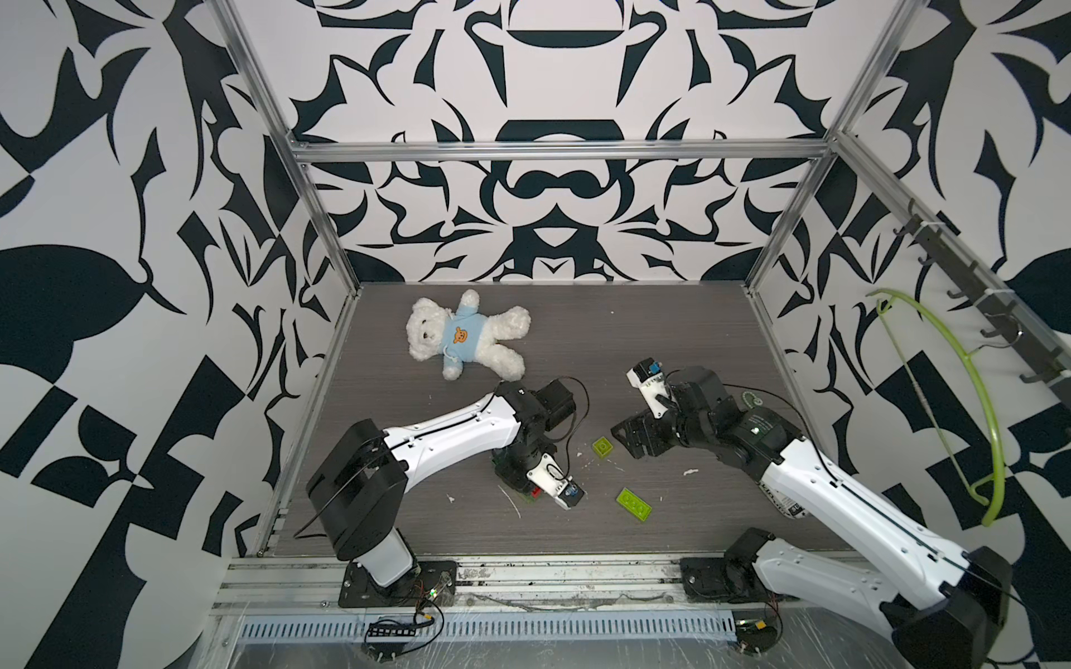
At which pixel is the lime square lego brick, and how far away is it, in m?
(602, 446), 0.902 m
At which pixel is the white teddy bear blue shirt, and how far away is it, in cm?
(458, 336), 100.9 cm
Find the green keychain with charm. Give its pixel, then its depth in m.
(750, 400), 0.998 m
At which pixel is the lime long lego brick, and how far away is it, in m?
(631, 502), 0.842 m
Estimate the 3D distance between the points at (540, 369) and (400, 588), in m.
0.526
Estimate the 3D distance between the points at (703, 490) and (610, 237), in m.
0.668
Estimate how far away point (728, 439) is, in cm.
54.4
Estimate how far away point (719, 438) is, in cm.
55.7
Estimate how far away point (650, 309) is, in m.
1.214
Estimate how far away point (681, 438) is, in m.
0.634
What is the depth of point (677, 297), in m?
1.255
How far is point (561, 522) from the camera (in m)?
0.828
